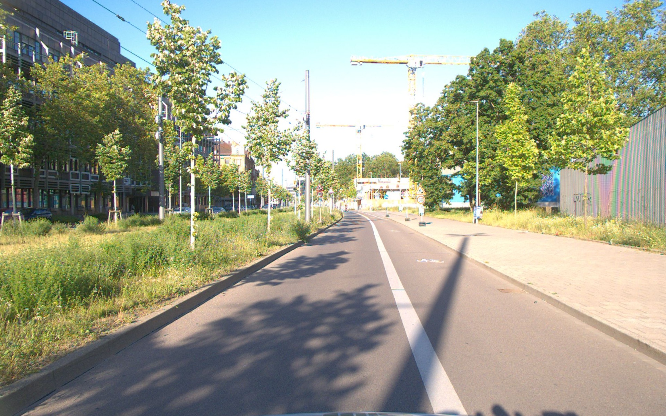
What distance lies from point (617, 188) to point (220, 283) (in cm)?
3399

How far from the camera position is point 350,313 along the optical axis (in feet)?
26.7

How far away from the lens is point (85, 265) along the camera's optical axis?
929 centimetres

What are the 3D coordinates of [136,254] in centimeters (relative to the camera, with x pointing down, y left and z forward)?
(94, 396, 1100)

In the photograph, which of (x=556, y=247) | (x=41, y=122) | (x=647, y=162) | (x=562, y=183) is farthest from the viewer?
(x=41, y=122)

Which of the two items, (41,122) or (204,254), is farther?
(41,122)

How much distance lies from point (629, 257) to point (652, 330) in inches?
349

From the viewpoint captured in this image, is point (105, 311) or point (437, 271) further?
point (437, 271)

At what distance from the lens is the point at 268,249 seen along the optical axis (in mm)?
16295

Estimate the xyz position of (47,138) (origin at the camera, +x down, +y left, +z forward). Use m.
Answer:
(-5.73, 26.25, 50.48)

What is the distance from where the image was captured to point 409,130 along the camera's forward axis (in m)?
75.4

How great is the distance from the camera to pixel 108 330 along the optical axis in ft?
19.9

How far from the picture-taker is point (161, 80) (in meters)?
12.4

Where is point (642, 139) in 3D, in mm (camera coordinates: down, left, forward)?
(-3653, -17858, 32923)

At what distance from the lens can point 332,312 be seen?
8152mm

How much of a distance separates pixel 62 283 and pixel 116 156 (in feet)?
90.8

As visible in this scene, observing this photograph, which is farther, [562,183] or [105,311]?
[562,183]

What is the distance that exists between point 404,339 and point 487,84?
51.3 m

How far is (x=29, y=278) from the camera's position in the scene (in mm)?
6585

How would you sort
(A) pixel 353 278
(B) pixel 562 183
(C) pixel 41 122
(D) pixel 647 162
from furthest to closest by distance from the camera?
1. (C) pixel 41 122
2. (B) pixel 562 183
3. (D) pixel 647 162
4. (A) pixel 353 278

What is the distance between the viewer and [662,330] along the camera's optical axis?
668 centimetres

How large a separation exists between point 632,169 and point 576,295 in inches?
1141

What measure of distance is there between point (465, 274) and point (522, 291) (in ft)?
8.26
